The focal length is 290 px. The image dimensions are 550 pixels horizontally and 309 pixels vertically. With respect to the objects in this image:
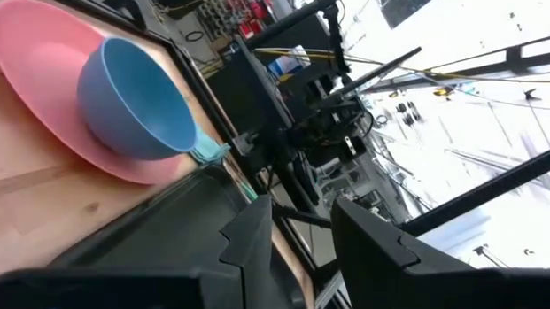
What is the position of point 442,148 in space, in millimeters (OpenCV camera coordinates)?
(2560, -94, 4347)

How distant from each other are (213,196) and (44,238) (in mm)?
262

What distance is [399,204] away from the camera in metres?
4.379

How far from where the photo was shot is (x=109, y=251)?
22.6 cm

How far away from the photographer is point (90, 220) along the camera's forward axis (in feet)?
0.761

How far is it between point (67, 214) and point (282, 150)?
1.816 ft

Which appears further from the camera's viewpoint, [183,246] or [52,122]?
[183,246]

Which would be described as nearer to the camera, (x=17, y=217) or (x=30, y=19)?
(x=17, y=217)

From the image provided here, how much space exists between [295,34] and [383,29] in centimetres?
349.0

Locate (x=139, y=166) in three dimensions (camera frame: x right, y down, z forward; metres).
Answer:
(-0.152, 0.013, 0.322)

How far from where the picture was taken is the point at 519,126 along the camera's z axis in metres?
3.280

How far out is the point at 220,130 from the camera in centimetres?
73.1

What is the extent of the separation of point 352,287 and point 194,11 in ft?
16.617

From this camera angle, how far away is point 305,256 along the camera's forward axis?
724 millimetres

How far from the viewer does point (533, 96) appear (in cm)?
307.4

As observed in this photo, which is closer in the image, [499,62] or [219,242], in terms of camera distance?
[219,242]

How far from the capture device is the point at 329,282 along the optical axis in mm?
712

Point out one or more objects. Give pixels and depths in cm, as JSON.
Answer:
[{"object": "plate", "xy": [43, 76], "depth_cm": 27.6}, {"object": "bowl", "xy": [136, 102], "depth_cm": 39.1}]
